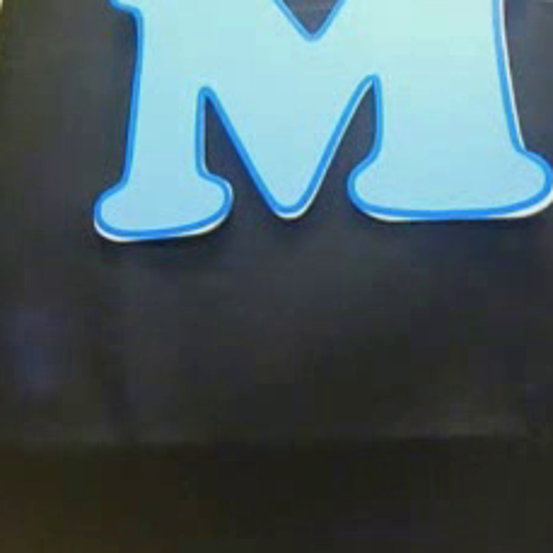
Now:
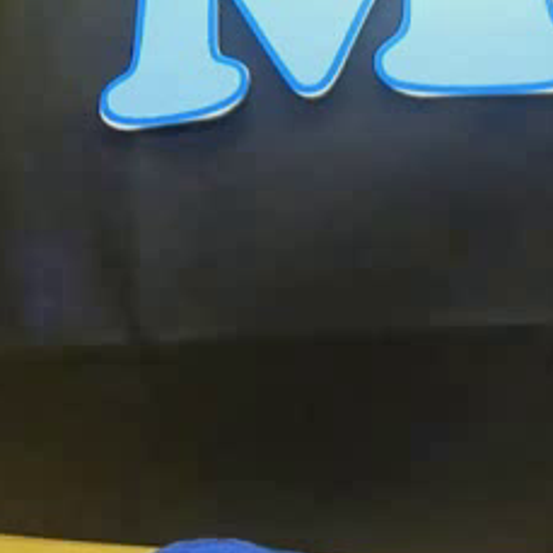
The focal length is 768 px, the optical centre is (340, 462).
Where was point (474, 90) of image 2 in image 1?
[438, 214]
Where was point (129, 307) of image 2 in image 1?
[119, 406]
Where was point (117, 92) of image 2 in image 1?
[110, 203]
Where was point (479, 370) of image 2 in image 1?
[436, 472]
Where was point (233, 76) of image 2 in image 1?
[217, 193]
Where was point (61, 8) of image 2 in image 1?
[59, 107]
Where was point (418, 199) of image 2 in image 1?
[384, 314]
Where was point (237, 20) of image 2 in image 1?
[222, 136]
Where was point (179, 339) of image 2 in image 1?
[165, 437]
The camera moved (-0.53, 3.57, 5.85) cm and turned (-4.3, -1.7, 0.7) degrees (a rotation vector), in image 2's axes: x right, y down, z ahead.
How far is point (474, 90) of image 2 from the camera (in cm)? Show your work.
Match in image 1: (438, 214)
Lens distortion: too large to triangulate
Depth by eye ≈ 46.2 cm
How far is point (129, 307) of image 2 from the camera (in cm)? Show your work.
Match in image 1: (119, 406)
Lens distortion: too large to triangulate
Depth by eye ≈ 54.4 cm
